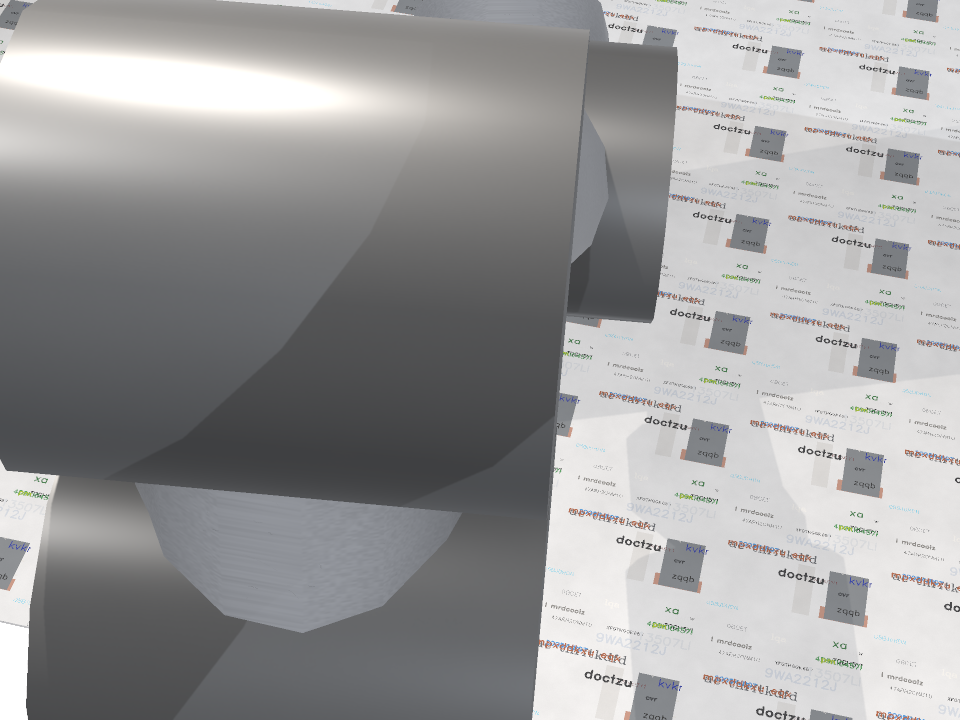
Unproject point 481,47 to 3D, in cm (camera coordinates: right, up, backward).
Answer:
(0.0, 6.0, -36.1)

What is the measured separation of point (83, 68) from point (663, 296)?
160.9 centimetres

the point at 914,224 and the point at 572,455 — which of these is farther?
the point at 914,224

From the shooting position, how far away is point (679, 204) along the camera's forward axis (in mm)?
2036

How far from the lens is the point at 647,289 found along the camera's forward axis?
26.11 inches

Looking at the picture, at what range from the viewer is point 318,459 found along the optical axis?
0.362 meters

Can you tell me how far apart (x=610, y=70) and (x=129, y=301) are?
346 mm

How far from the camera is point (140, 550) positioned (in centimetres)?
41.0

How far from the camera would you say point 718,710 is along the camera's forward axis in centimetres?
160.8

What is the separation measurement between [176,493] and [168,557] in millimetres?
21

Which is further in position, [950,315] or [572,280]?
[950,315]

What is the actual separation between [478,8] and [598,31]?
0.049 m

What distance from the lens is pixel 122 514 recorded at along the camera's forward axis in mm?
413

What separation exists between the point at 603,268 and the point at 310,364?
1.057ft

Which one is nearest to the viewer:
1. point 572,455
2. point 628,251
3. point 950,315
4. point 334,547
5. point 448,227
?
point 448,227

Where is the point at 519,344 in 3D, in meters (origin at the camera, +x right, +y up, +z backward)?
(0.007, 0.003, -0.342)

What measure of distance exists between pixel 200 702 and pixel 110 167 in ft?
0.418

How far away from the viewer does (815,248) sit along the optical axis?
1.994 m

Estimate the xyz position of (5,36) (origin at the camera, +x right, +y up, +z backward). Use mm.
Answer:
(-559, 381, -2205)

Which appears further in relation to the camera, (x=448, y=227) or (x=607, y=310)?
(x=607, y=310)

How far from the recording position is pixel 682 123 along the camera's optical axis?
2.127 m

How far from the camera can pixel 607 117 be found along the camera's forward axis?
649mm

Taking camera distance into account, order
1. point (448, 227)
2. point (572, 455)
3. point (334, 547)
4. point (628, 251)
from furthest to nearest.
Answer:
point (572, 455)
point (628, 251)
point (334, 547)
point (448, 227)
